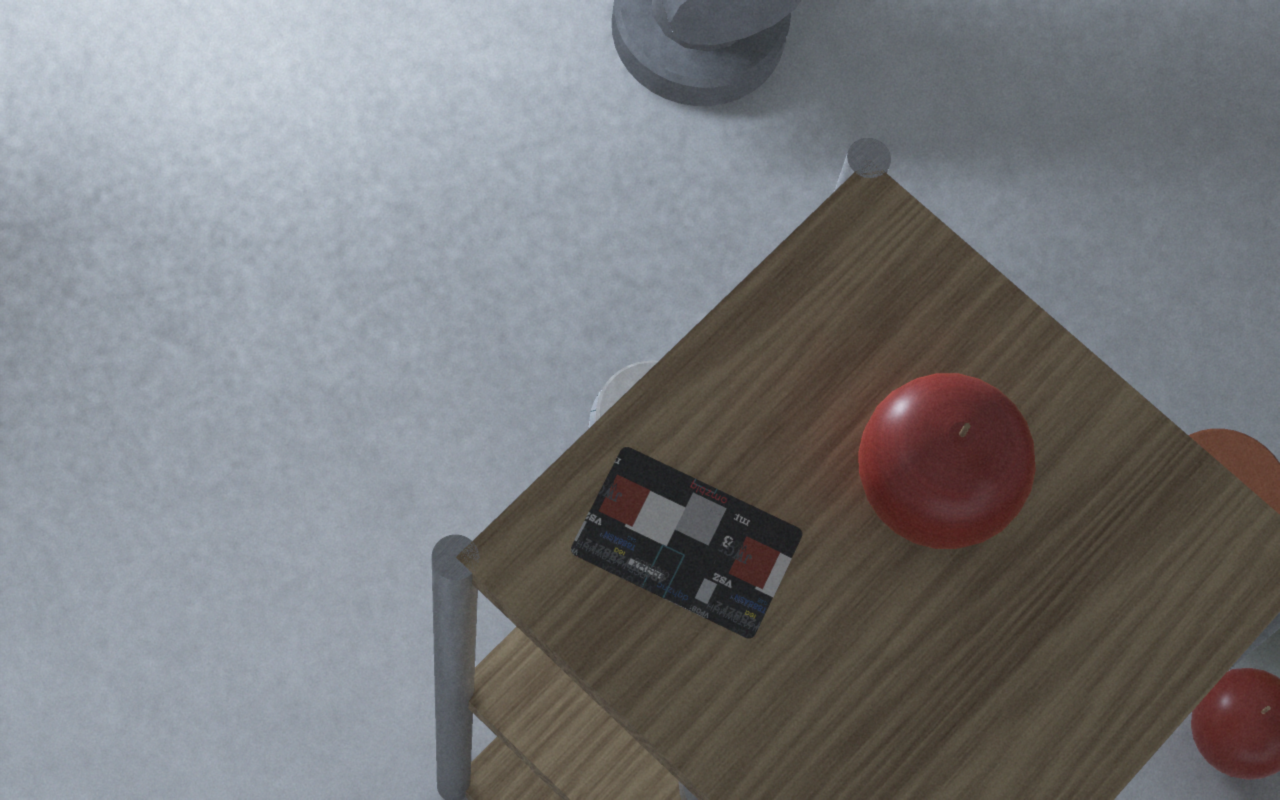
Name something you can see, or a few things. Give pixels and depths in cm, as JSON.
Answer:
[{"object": "card", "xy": [687, 542], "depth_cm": 105.4}]

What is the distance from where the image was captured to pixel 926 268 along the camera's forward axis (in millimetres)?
1107

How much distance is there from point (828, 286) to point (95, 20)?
0.739 metres

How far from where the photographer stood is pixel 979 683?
104.2 cm

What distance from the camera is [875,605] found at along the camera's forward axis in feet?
3.448

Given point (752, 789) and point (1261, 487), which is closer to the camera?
point (752, 789)

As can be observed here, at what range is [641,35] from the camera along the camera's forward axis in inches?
64.55

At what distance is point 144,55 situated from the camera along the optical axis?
5.404 ft

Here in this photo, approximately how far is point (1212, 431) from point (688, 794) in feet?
1.469

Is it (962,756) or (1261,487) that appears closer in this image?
(962,756)

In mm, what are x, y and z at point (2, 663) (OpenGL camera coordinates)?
(-385, -159, -1500)

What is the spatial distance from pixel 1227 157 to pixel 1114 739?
737 mm

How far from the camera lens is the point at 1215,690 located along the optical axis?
1.498 metres

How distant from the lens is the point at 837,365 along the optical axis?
108.7 centimetres

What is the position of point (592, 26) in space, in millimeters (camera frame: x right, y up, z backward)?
(-32, 252, -1679)

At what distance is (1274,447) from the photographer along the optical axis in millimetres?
1608

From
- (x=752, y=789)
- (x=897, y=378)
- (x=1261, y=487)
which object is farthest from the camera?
(x=1261, y=487)

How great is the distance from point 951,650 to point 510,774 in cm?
49.7
